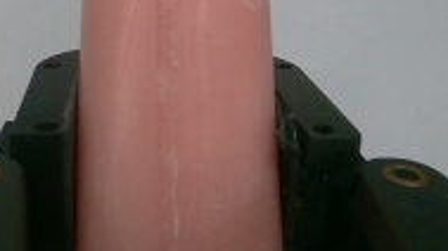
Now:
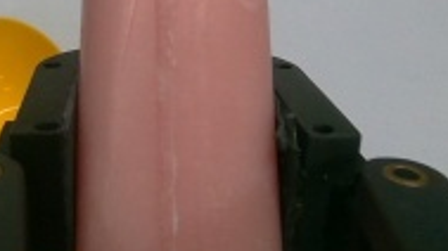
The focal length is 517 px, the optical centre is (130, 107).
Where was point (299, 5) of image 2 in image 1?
out of view
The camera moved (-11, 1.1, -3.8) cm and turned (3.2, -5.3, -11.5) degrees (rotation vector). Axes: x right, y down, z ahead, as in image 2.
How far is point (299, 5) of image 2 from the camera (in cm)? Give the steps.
Match in image 1: out of view, so can't triangulate
Depth ≈ 27.6 cm
